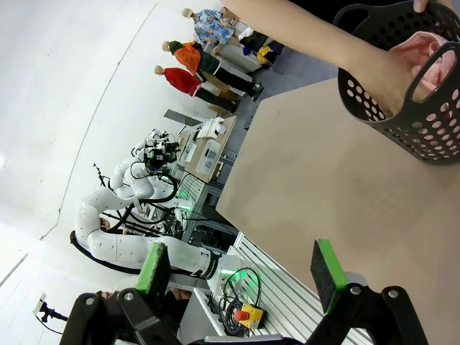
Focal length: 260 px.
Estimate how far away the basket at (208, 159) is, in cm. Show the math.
True span ≈ 33.4 cm
Edge pixels: (202, 173), (216, 142)
Span in the image = √((216 - 202)² + (173 - 142)²) = 34 px
Depth = focal length × true span / span in the image = 260 × 33.4 / 34 = 255.4 cm
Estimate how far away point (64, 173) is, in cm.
383.9
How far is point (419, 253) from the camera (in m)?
0.346
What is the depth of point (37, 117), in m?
3.457
